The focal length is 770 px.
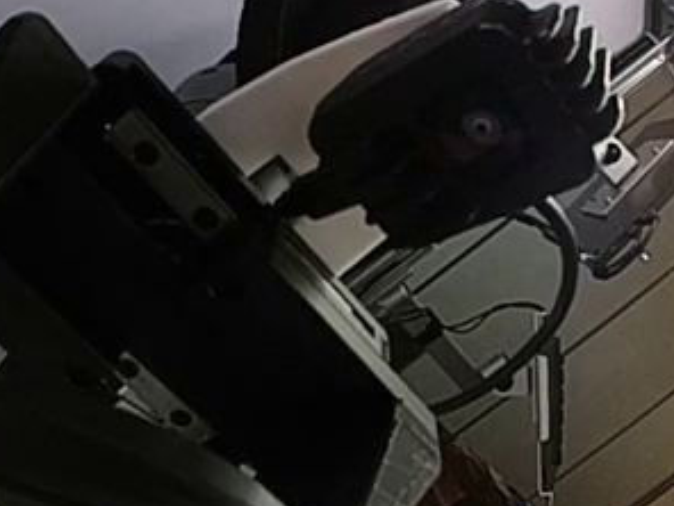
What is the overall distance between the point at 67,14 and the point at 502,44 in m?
0.563

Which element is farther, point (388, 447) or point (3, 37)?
point (388, 447)

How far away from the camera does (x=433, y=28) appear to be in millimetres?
138

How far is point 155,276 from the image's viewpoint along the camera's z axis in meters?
0.172

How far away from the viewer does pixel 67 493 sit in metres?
0.064

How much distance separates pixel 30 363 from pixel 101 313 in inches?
0.86

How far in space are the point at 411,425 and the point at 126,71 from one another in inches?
4.04

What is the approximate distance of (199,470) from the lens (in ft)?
0.241

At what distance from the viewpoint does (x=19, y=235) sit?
0.548 feet

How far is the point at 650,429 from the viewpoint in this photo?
156.51 inches

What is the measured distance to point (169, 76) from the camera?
0.656 meters

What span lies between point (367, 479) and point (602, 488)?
450.6 cm

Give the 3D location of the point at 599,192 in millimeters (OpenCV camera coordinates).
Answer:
(256, -59, 719)

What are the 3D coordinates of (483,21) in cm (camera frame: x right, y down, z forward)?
(2.5, -3.9, 12.5)

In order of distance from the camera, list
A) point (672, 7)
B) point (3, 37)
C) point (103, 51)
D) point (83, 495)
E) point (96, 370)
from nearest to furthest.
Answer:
point (83, 495) < point (3, 37) < point (96, 370) < point (103, 51) < point (672, 7)

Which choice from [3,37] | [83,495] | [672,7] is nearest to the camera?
[83,495]

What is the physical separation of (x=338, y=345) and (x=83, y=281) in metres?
0.061

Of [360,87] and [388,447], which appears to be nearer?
[360,87]

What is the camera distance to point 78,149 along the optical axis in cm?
16.3

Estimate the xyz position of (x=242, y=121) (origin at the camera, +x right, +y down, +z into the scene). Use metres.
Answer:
(-0.024, -0.033, 0.191)

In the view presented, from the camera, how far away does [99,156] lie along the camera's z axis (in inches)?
6.46

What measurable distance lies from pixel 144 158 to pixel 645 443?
439.9cm

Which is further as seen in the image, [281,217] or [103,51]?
[103,51]
